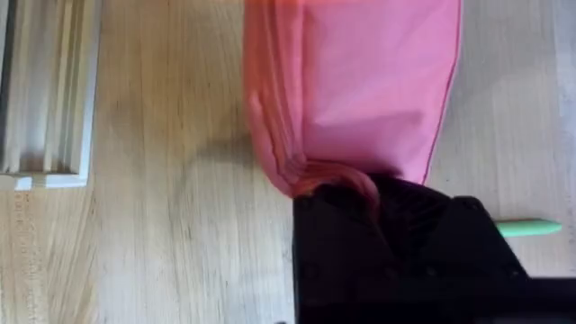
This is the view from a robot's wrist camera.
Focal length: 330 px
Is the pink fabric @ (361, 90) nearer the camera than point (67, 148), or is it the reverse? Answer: The pink fabric @ (361, 90).
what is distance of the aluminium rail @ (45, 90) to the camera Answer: Roughly 259 millimetres.
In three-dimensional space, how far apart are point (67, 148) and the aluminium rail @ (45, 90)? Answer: Roughly 48 millimetres.
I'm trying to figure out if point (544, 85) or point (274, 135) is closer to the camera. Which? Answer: Point (274, 135).
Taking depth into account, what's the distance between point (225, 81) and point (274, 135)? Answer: Roughly 123 millimetres.
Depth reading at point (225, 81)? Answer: Roughly 267 millimetres.
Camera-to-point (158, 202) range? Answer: Roughly 270 millimetres.
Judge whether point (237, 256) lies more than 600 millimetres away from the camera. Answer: No.
